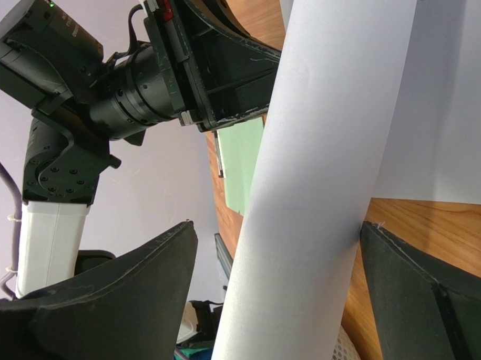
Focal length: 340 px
I want to know how far the green board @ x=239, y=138 is from the camera. A rough figure will do. 53 cm
Does the green board lie on the left-hand or right-hand side of the gripper? left
